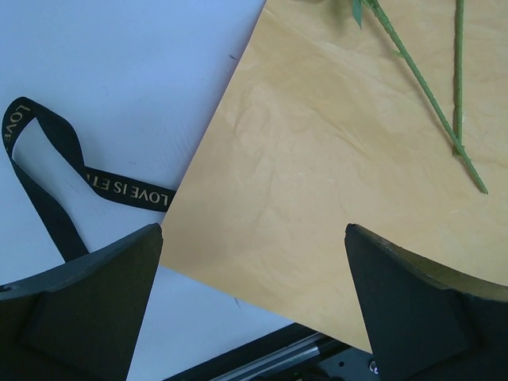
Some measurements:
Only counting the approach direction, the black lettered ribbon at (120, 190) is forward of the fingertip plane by 0.098 m.
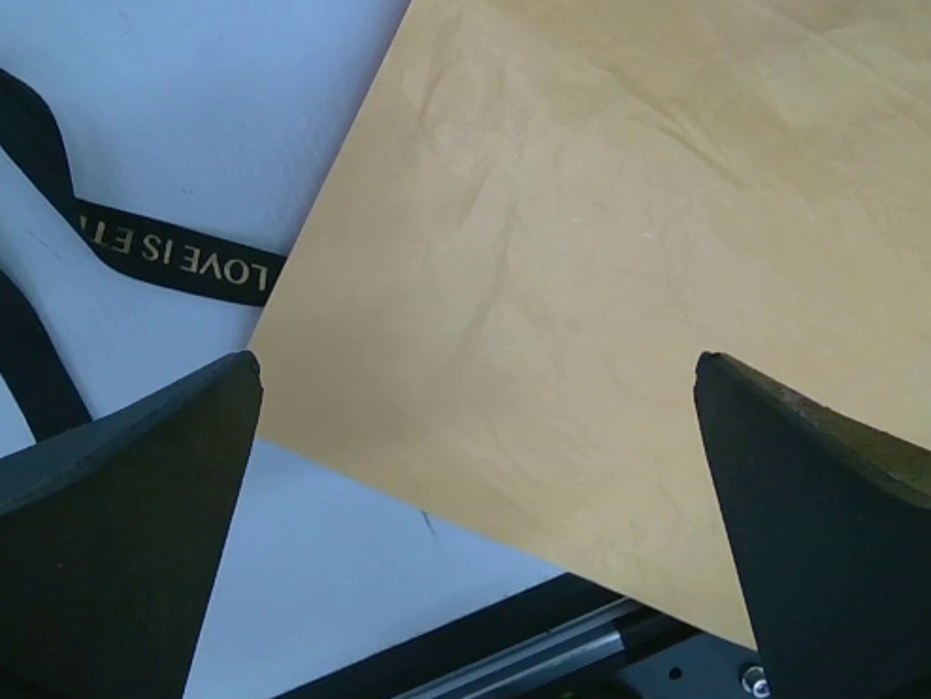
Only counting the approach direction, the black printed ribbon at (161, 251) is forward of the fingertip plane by 0.108 m.
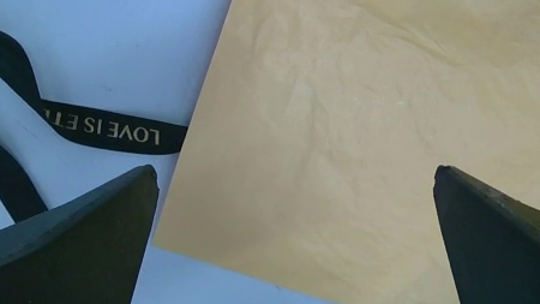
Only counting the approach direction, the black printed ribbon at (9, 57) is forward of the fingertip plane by 0.129 m.
